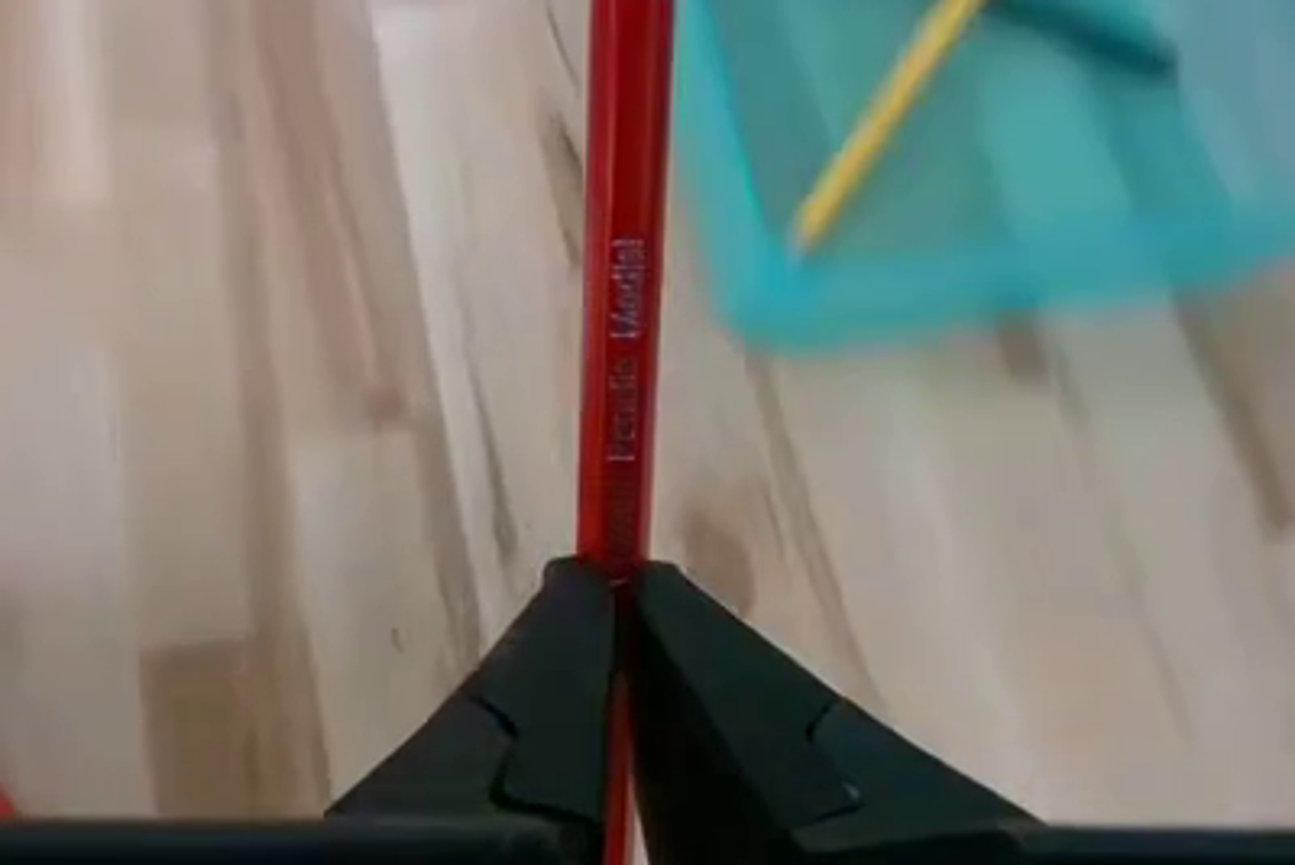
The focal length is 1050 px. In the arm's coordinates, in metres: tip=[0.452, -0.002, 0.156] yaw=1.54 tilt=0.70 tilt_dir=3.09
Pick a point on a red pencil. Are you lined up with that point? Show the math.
Red pencil: pixel (623, 264)
Where the gripper would land if lowered straight down: (571, 733)
Error right in the picture ≈ -0.003 m
Error up in the picture ≈ 0.028 m
Picture right, in the arm's axes = (cos(yaw), sin(yaw)) = (cos(1.54), sin(1.54)) = (0.031, 1.000)
Picture up, in the arm's axes = (-sin(yaw), cos(yaw)) = (-1.000, 0.031)
Move = error right × picture right + error up × picture up = -0.003 × (0.031, 1.000) + 0.028 × (-1.000, 0.031) = (-0.028, -0.002) m
Goal = tip + move = (0.452, -0.002) + (-0.028, -0.002) = (0.424, -0.004) m
Length of the move = √((-0.028)² + (-0.002)²) = 0.028 m
Lined up (within 0.02 m)? 0.028 ≥ 0.02, so no
